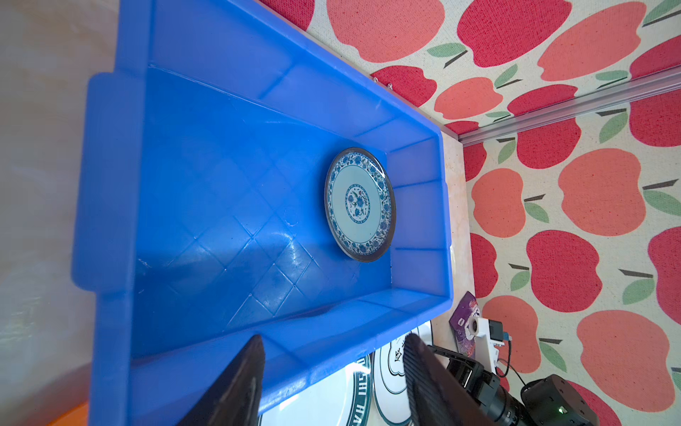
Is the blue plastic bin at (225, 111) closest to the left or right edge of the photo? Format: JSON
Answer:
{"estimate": "left"}
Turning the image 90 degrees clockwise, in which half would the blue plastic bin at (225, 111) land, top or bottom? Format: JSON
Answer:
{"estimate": "top"}
